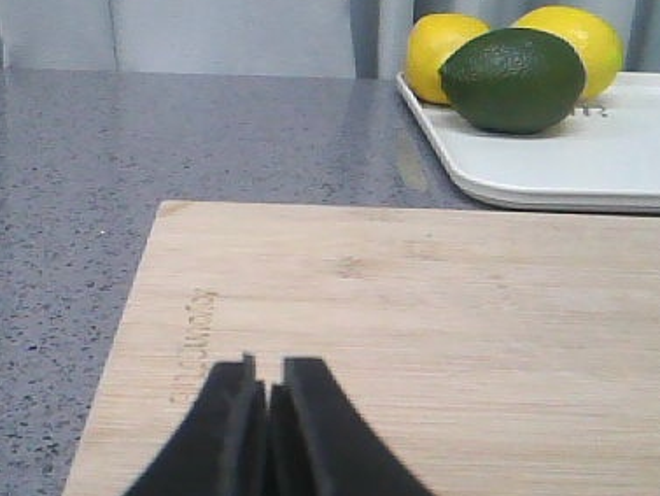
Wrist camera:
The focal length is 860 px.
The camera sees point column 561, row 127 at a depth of 57 centimetres.
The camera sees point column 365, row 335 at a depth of 28 centimetres.
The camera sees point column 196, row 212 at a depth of 37 centimetres.
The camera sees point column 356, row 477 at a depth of 9 centimetres.
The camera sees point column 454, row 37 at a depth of 58 centimetres.
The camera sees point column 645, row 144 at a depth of 55 centimetres.
